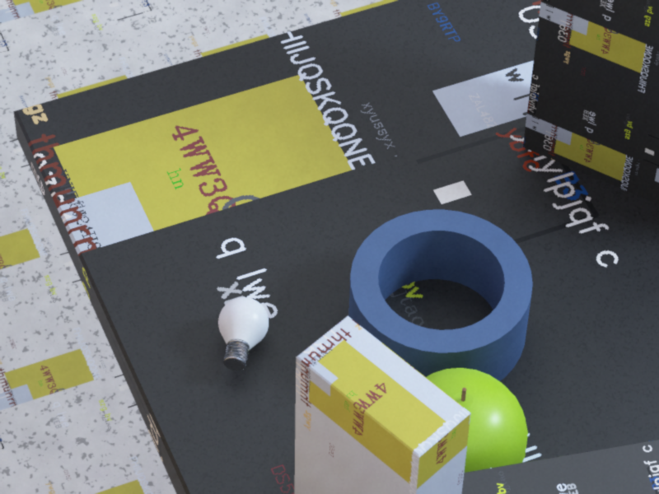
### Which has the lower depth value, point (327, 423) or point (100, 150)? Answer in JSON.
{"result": "point (327, 423)"}

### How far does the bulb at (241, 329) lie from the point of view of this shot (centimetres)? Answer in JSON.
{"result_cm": 140}

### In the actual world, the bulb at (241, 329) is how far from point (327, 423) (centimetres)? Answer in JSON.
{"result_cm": 19}

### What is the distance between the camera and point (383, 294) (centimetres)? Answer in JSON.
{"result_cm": 144}

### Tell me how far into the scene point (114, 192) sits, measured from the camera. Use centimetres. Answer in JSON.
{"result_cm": 150}

